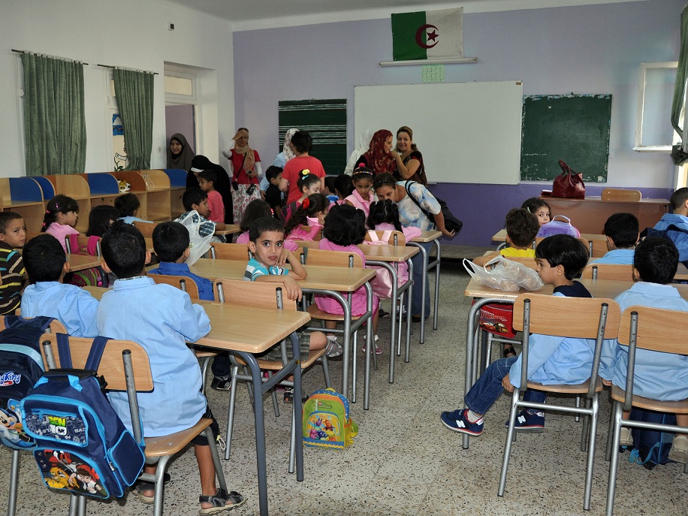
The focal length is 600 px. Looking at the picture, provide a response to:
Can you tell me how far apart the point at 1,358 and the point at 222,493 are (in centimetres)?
97

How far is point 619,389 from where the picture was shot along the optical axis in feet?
7.37

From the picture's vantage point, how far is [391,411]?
315 centimetres

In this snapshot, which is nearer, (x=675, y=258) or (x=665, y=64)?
(x=675, y=258)

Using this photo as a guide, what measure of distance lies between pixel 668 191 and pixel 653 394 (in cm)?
549

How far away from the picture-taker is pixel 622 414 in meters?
2.24

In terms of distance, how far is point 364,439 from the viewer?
284cm

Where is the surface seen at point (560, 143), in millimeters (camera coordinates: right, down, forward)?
(2601, -1380, 7249)

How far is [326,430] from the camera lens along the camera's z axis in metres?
2.73

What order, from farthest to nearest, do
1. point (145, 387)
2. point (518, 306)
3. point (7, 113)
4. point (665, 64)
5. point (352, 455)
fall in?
point (665, 64) > point (7, 113) > point (352, 455) > point (518, 306) > point (145, 387)

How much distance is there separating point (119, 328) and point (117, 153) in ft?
18.0

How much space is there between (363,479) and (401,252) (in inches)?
60.9

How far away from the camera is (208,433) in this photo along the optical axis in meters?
2.14

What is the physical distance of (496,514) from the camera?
7.40 ft

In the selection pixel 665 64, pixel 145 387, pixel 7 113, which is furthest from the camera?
pixel 665 64

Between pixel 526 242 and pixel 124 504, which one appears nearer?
pixel 124 504

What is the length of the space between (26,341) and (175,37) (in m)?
6.63

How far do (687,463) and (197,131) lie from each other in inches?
295

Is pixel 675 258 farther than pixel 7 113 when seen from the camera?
No

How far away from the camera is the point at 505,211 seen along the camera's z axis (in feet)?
25.1

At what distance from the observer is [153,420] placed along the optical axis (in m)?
1.94

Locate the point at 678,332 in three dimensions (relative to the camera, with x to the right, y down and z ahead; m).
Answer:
(1.10, 0.24, 1.99)

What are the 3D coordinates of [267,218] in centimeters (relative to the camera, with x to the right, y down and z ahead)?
(-39, -20, 306)
